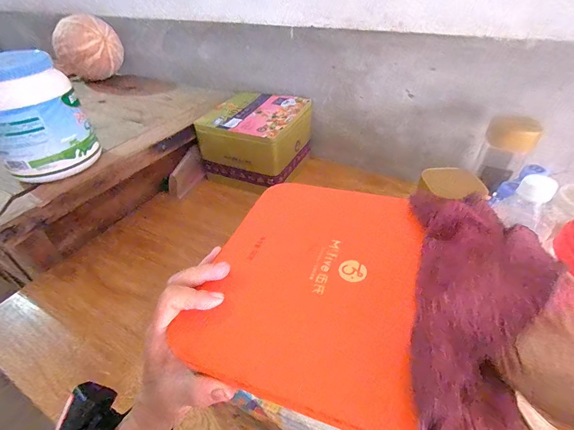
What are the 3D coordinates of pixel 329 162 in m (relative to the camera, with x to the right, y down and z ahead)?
(0.107, -0.133, 0.748)

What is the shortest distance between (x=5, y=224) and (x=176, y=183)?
288mm

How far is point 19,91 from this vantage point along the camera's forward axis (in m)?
0.426

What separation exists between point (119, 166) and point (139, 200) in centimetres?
10.8

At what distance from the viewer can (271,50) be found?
68.4 cm

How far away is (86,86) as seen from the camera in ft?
2.763

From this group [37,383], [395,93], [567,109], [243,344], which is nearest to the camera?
[243,344]

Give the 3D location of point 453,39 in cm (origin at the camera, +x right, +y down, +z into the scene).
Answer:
(28.2, -29.8, 50.7)

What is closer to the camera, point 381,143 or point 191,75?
point 381,143

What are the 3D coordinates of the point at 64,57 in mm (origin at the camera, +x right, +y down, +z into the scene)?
(-579, -410, 777)

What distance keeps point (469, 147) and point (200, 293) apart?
0.588 meters

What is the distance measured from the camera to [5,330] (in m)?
0.426

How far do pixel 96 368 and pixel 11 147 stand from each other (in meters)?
0.339

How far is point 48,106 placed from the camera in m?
0.431

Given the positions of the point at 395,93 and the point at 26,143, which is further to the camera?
the point at 395,93

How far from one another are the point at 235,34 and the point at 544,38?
1.941 feet

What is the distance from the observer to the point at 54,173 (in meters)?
0.470

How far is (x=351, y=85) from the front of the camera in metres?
0.634

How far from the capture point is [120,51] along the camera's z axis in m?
0.853

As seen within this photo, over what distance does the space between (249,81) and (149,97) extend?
0.267 m

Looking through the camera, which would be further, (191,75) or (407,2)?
(191,75)

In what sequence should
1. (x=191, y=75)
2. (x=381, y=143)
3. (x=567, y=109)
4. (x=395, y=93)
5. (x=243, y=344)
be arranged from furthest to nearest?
(x=191, y=75), (x=381, y=143), (x=395, y=93), (x=567, y=109), (x=243, y=344)

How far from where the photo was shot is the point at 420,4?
511 millimetres
